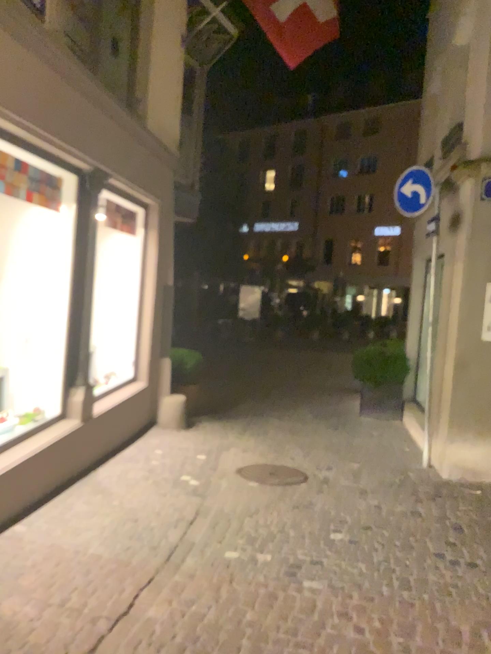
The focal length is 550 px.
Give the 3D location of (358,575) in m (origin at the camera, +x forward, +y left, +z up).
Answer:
(3.44, -0.71, -1.59)

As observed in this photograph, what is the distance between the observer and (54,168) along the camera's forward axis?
4312 mm

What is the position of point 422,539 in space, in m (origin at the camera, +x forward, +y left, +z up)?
(4.02, -1.29, -1.59)

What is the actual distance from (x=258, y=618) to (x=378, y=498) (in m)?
2.19

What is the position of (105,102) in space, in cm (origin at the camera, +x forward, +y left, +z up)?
(499, 126, 196)

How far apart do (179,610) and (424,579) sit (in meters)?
1.55

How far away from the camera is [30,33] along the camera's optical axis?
11.4ft

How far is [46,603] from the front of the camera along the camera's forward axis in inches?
114

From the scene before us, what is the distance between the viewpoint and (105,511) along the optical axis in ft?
13.9

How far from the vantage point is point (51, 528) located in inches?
150

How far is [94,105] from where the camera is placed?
186 inches

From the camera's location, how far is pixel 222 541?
383 centimetres

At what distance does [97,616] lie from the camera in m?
2.84

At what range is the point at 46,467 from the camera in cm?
439
